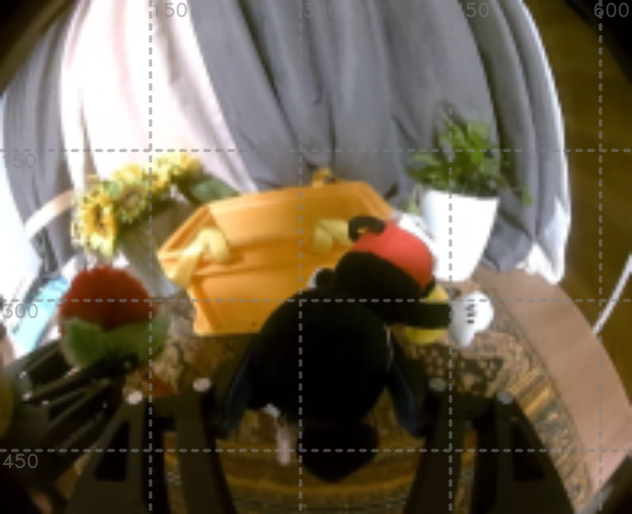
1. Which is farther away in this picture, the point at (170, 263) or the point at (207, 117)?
point at (207, 117)
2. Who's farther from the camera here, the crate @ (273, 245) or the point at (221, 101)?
point at (221, 101)
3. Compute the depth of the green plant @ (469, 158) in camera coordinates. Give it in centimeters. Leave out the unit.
26.4
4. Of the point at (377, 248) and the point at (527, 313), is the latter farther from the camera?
Yes
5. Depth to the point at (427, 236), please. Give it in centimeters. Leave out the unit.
10.9
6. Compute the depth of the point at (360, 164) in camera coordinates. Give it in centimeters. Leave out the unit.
41.0
